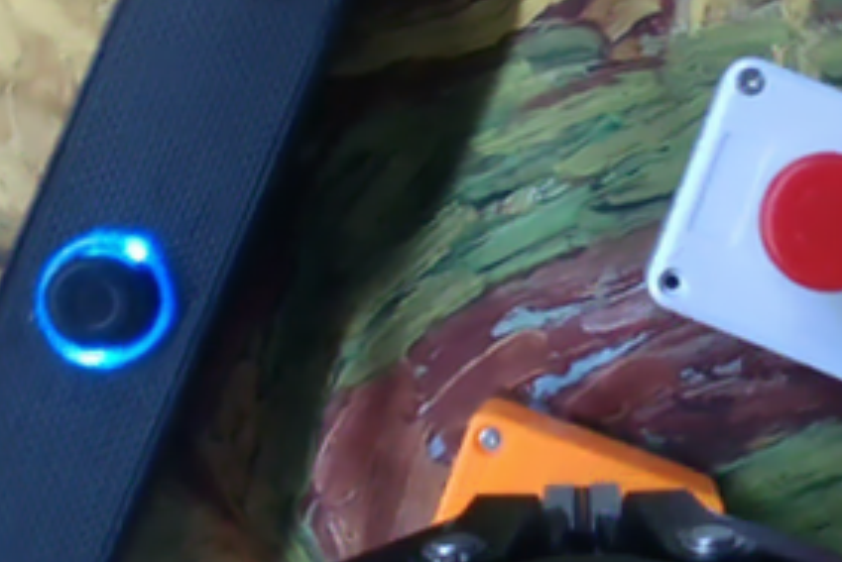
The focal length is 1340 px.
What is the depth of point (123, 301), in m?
0.36
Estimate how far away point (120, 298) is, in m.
0.36
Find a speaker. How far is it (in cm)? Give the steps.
Location: (203, 72)
Edges: (29, 213), (224, 295)
Apparent span = sqrt((224 - 29)^2 + (295 - 213)^2) = 212 px
True span ≈ 5.7 cm
Distance from the camera = focal length * true span / apparent span = 1340 * 5.7 / 212 = 36.0 cm
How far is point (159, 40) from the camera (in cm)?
37.2
